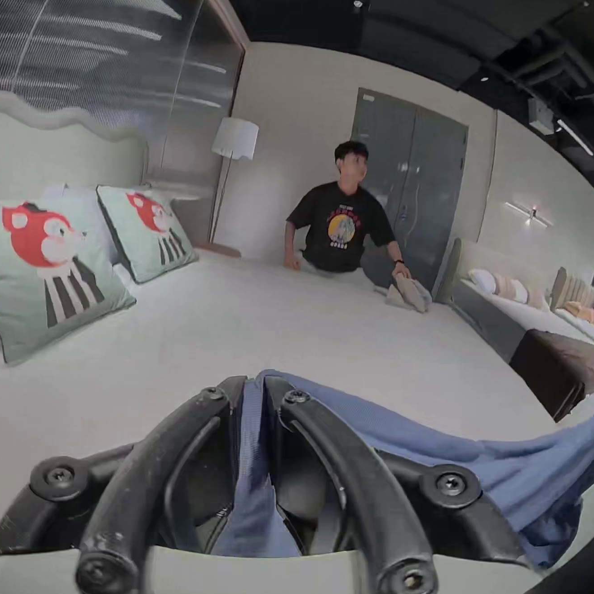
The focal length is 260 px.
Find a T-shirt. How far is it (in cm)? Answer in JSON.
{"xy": [339, 219], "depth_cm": 143.9}
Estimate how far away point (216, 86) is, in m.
2.069
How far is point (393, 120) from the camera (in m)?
2.285
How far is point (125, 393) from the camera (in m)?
0.395
